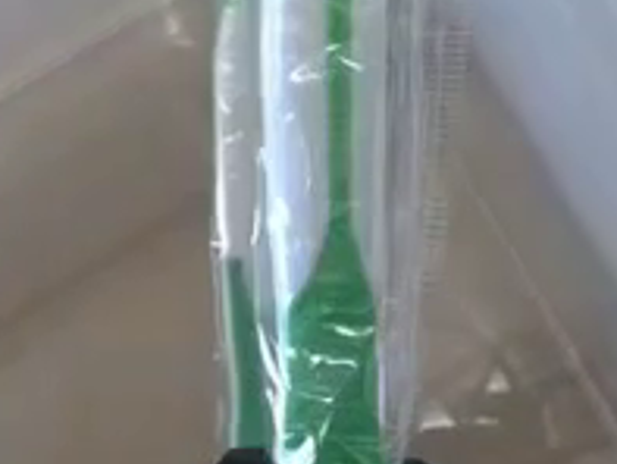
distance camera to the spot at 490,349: 20.3cm
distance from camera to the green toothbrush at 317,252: 10.2cm
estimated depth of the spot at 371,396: 9.8cm
